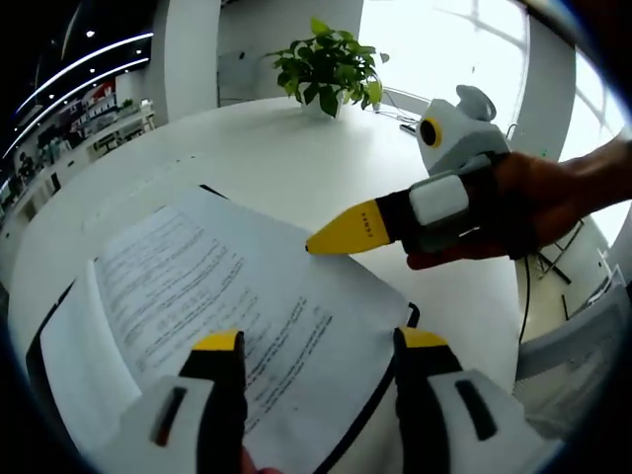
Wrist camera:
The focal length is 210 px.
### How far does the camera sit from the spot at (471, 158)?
102 millimeters.

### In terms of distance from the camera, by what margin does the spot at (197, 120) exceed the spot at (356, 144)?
160 millimeters.

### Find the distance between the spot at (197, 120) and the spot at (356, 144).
613 millimeters.

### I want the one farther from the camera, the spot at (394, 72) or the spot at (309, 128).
The spot at (394, 72).

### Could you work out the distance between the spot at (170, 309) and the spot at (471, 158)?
245 millimeters.

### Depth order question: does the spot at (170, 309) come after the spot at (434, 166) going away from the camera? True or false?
False.

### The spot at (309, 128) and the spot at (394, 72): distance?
1889 millimeters.

